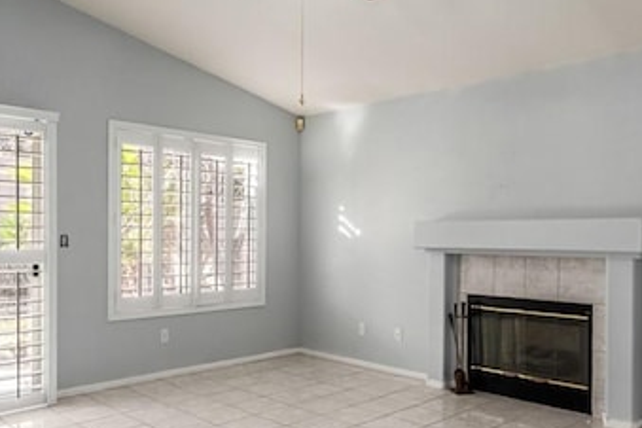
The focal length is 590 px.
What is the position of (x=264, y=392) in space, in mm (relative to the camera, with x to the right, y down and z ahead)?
(-486, 1523, 4924)

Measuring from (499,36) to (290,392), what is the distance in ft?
10.6

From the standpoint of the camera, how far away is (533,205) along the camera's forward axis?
4.74m

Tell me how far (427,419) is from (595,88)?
274 cm

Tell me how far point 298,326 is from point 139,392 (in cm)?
215

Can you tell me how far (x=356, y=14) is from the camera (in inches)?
169

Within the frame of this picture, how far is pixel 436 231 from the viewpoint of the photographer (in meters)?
5.06

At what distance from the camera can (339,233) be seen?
244 inches

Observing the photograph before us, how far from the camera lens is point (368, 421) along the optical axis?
422cm

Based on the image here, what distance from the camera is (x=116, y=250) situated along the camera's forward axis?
16.5 ft

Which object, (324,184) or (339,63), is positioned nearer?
(339,63)

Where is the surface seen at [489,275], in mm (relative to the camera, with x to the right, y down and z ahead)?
(1404, 523, 4959)

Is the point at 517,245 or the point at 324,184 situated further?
the point at 324,184

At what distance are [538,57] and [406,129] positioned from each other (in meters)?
1.40

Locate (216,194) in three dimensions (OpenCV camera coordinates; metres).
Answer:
(-1.04, -0.19, 5.82)

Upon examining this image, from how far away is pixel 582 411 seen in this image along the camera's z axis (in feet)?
14.5

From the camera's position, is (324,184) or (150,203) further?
(324,184)

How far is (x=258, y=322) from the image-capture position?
243 inches

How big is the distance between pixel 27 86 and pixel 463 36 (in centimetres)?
334

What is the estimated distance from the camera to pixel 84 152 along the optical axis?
487cm

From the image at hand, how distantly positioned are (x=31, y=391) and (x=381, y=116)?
3.92 meters
